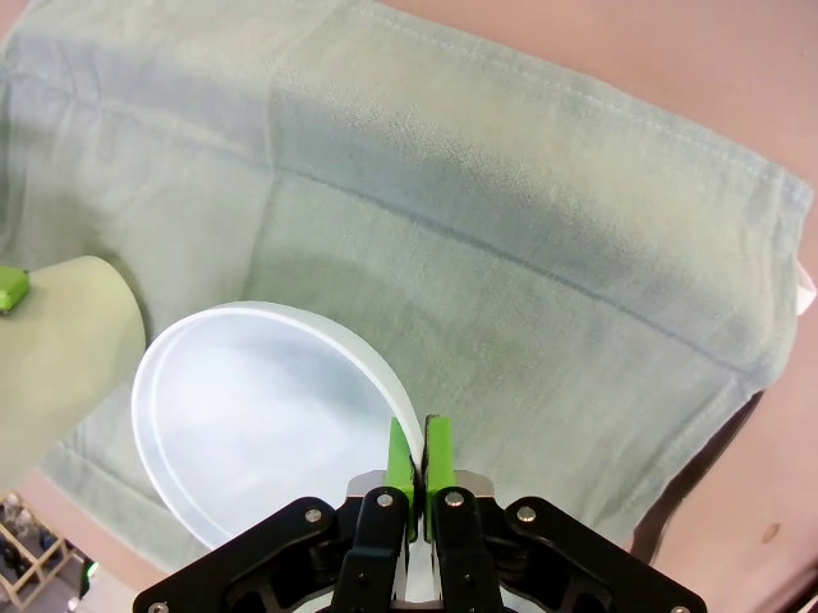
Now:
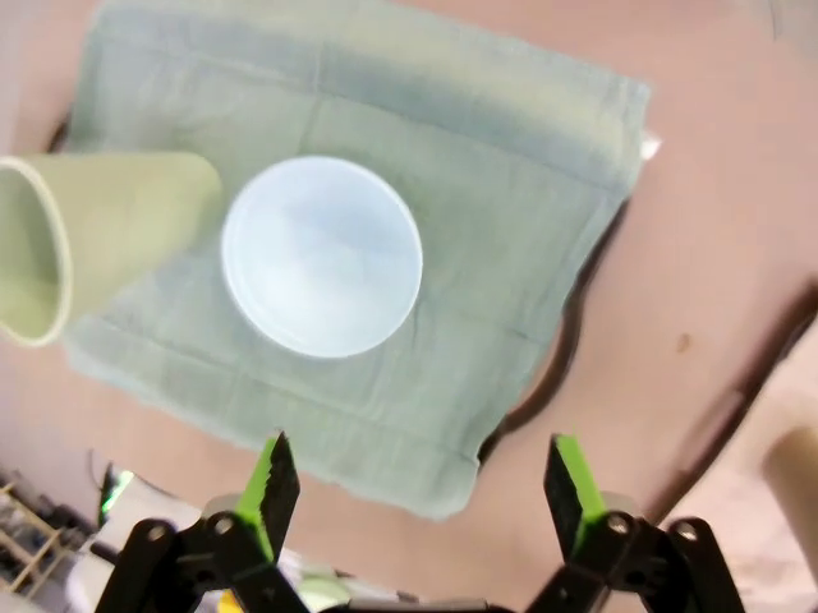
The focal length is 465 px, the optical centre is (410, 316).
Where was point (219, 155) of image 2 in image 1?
[144, 254]
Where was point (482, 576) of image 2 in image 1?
out of view
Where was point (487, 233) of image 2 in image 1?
[541, 412]
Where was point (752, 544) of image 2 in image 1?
out of view
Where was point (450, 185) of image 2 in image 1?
[489, 340]
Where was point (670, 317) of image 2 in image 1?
[767, 506]
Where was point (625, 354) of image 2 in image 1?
[700, 548]
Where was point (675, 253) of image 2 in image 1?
[795, 433]
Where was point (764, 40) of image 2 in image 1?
out of view
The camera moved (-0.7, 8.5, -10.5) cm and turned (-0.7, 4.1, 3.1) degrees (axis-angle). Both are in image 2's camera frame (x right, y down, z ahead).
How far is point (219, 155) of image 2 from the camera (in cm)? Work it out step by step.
Match in image 1: (144, 254)
Lens distortion: too large to triangulate
Depth by eye ≈ 28.3 cm
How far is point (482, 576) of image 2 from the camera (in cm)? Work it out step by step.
Match in image 1: out of view, so can't triangulate
Depth by eye ≈ 40.8 cm
